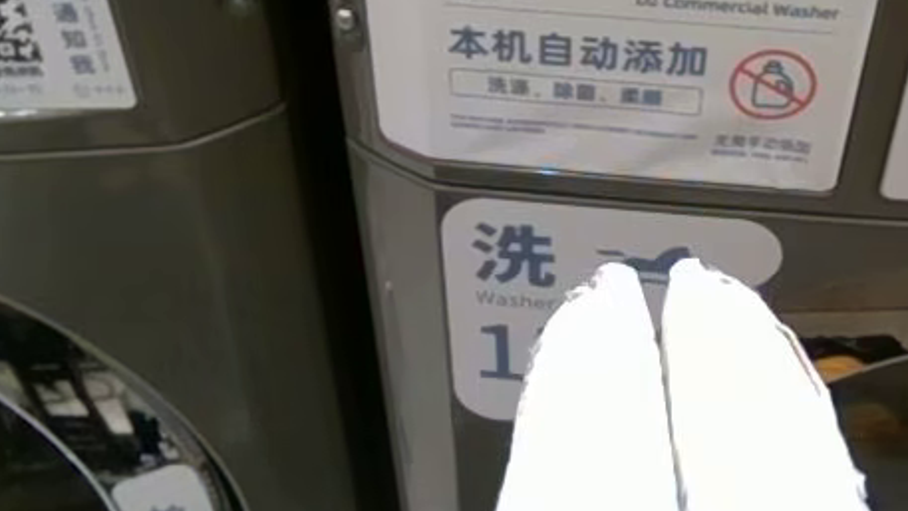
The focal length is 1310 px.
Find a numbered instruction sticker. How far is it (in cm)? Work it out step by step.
Location: (567, 58)
Endpoints: (369, 36), (858, 83)
Size in pixels = sqrt((858 - 369)^2 + (83 - 36)^2) = 491 px
Real size ≈ 19.0 cm
Distance = focal length * real size / size in pixels = 1310 * 19.0 / 491 = 50.7 cm
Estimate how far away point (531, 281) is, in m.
0.594
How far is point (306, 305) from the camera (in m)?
0.685
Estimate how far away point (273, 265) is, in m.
0.652
